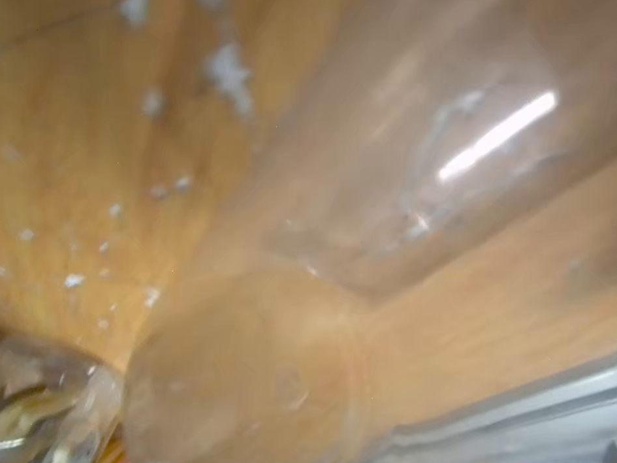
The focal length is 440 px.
Q: what is distance of the surface at (602, 19) to the camera
Answer in a sentence.
A: In camera coordinates, the surface at (602, 19) has a depth of 5.6 cm.
Q: Could you check if the surface at (165, 295) is closer to the camera than 30 cm? True or false?
A: true
Q: i need the depth for the surface at (591, 188)
Answer in a sentence.
A: The camera is separated from the surface at (591, 188) by 7.5 cm.
Q: So how far away from us is the surface at (149, 35) in this picture? Answer in a sentence.
A: Measured from the camera, the surface at (149, 35) is 8.5 cm away.
Q: What distance is the surface at (68, 11) from the camera at? Answer in a sentence.
A: By my estimate, the surface at (68, 11) is 8.7 cm from the camera.
